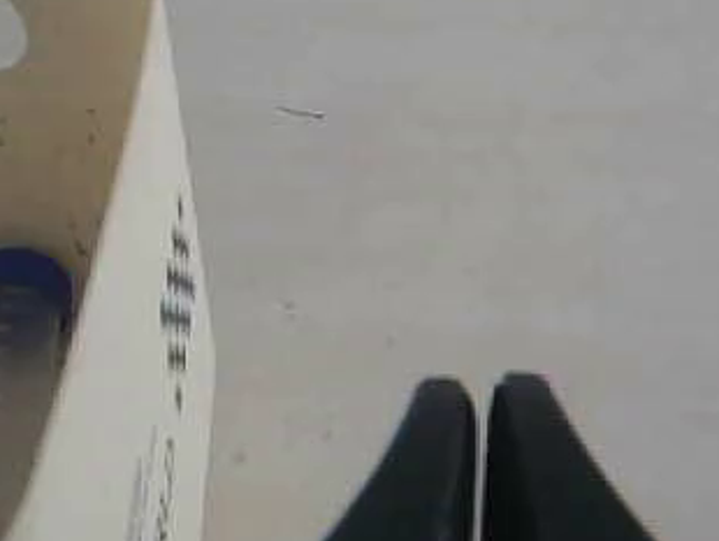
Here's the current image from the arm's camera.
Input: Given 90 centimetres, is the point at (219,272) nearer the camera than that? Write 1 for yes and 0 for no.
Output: 1
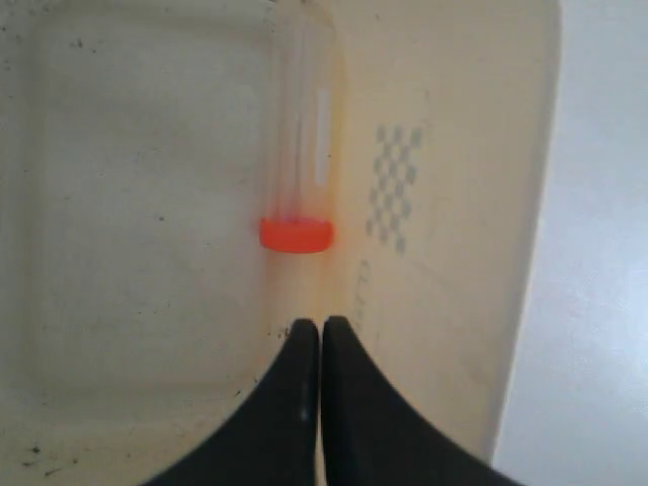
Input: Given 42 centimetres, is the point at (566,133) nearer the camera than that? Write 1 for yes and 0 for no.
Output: 1
